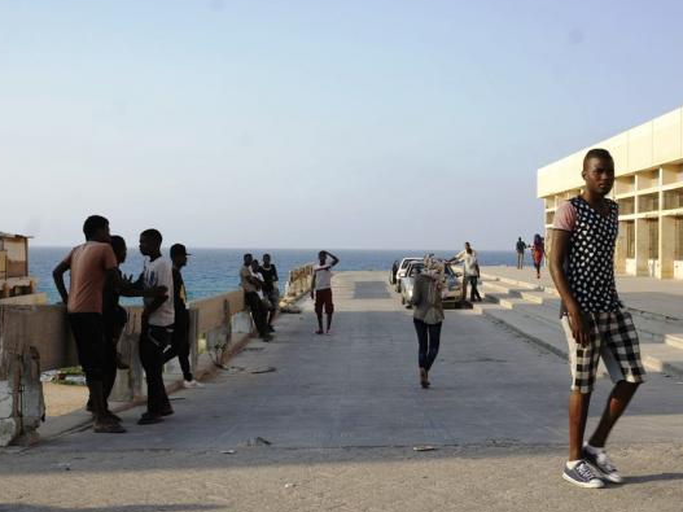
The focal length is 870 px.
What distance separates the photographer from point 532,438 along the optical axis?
7037mm

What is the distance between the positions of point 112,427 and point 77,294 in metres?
1.22

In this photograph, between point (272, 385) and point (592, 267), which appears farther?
point (272, 385)

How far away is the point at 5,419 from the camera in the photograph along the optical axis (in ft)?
22.8

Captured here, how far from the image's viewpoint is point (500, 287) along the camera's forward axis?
3678 cm

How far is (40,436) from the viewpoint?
24.4ft

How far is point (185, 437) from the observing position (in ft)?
24.7

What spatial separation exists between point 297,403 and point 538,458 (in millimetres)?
4062

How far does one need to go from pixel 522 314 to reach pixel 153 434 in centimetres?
1795

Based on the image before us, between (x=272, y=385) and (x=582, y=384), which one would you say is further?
(x=272, y=385)

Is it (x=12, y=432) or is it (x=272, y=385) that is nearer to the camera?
(x=12, y=432)

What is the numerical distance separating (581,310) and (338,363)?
938 centimetres

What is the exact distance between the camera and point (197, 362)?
13183 mm

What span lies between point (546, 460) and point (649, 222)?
119 ft

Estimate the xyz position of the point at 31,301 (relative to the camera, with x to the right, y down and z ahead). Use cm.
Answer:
(-777, 114, 2177)

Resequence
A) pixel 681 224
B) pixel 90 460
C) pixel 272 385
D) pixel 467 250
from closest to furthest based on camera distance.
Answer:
1. pixel 90 460
2. pixel 272 385
3. pixel 467 250
4. pixel 681 224

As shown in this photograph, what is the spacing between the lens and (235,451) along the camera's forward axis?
6678 millimetres

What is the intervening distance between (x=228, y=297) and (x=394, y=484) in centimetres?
1145

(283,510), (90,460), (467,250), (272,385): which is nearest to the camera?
(283,510)

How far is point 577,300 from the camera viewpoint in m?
5.51

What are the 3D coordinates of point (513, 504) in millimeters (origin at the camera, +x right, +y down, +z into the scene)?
(1007, 1455, 5099)

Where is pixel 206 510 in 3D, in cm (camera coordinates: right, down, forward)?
(-78, 148, 505)

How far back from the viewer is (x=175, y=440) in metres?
7.40
